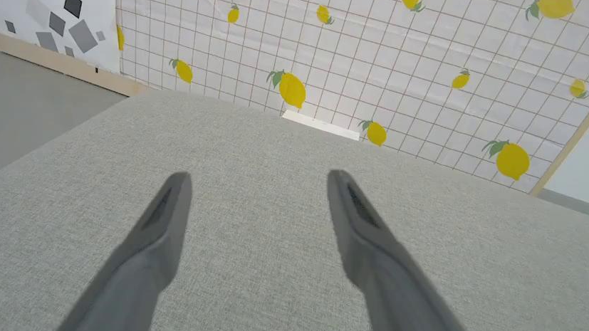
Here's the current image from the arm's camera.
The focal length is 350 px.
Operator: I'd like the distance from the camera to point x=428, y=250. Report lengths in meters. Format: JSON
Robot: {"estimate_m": 0.314}
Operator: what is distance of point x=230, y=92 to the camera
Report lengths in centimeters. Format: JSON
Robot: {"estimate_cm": 102.0}
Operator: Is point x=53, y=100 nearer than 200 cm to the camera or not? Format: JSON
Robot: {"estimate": true}
